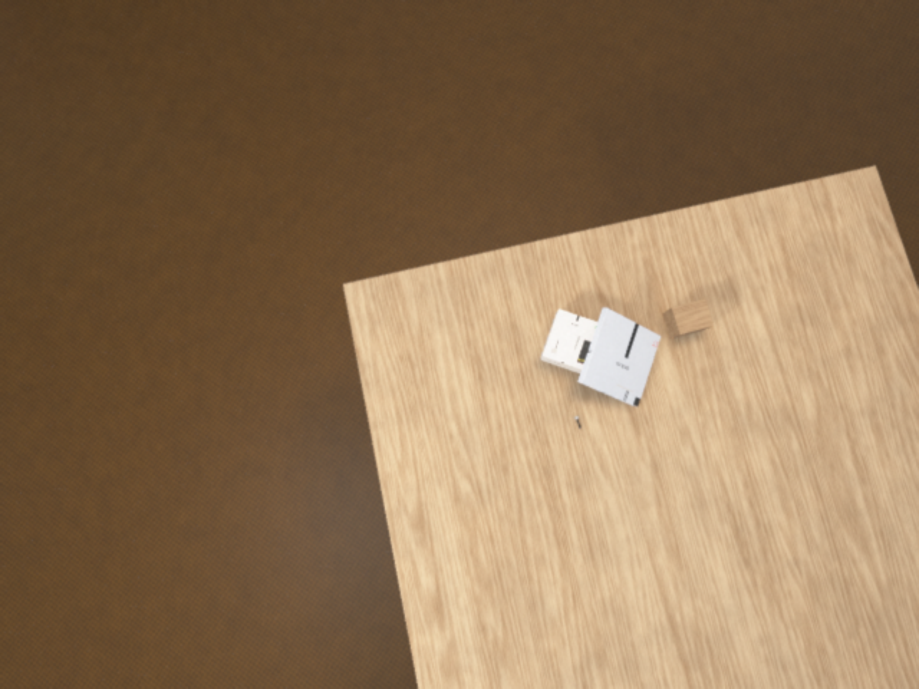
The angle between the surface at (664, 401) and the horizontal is 0°.
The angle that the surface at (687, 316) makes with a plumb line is 90°.
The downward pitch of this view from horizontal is 81°.
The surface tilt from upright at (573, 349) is 90°.
